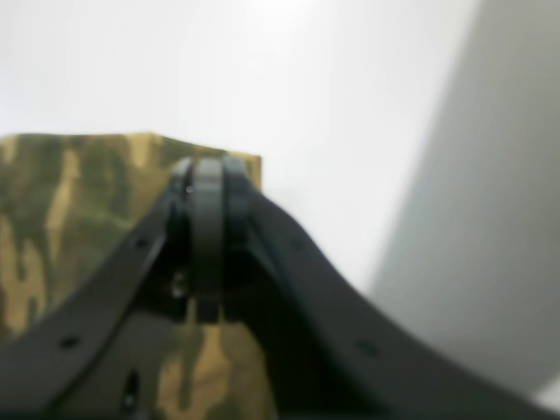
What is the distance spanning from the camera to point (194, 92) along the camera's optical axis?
28.5 centimetres

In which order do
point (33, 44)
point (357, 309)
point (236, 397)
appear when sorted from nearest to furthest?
point (357, 309)
point (236, 397)
point (33, 44)

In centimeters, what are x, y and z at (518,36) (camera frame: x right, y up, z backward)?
(16.6, 12.3, -30.4)

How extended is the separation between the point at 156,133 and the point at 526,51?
26.4cm

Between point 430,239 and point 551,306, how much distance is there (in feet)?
0.233

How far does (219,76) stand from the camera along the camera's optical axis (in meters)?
0.291

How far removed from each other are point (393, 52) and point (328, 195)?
4.84 inches

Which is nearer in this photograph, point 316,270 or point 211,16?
point 316,270

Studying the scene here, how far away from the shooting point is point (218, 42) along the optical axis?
0.301m

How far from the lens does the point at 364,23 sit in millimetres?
308

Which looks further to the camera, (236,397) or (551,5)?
(551,5)

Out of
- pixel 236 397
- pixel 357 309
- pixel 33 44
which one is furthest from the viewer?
pixel 33 44

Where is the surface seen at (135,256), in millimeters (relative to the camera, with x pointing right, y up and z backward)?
(-30, -10, -77)

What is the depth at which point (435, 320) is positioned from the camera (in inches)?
9.43

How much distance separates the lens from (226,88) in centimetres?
28.8

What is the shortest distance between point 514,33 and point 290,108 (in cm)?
16.7

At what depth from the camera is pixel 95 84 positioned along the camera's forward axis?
0.934 ft

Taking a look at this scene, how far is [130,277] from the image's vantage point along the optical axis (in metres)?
0.071

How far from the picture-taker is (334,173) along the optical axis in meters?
0.268

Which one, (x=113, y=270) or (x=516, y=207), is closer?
(x=113, y=270)

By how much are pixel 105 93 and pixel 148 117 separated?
4.3 centimetres

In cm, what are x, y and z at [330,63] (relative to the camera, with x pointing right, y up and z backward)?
(3.6, 10.8, -29.6)

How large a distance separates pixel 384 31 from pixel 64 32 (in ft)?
0.845
